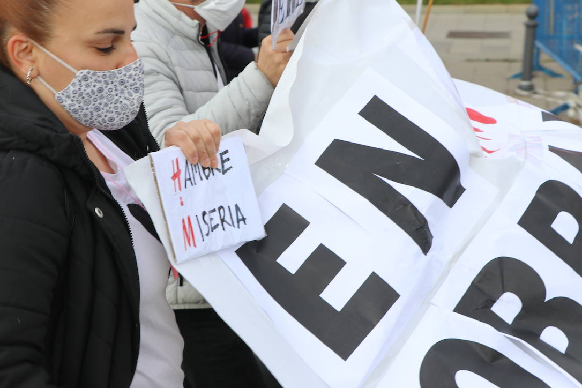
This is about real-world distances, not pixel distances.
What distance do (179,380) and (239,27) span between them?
2917 mm

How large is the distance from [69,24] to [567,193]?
1294 mm

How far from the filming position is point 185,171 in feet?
5.73

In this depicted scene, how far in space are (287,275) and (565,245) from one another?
70 centimetres

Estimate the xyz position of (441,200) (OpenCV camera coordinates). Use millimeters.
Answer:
(361, 15, 1860)

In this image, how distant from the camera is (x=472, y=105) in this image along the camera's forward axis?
91.2 inches

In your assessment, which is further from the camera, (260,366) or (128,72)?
(260,366)

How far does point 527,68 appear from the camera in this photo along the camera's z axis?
306 inches

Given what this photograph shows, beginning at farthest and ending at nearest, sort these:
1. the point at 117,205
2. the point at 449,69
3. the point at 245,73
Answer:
the point at 449,69
the point at 245,73
the point at 117,205

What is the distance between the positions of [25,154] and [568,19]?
6.82m

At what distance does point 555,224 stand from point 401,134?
0.45 metres

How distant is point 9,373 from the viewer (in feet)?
4.51

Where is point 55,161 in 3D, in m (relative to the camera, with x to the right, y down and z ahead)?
(-0.46, -0.06, 1.49)

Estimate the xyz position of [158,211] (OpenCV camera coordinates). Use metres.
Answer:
(-0.29, 0.04, 1.70)

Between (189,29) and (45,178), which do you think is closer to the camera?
(45,178)

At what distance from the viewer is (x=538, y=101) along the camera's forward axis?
294 inches

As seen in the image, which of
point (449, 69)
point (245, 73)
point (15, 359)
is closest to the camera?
point (15, 359)

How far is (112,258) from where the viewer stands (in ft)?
5.23

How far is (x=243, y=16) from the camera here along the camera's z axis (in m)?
5.03

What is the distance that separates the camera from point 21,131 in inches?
57.1

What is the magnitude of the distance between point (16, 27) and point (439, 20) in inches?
397

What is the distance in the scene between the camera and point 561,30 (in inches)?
297

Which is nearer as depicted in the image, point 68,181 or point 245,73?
point 68,181
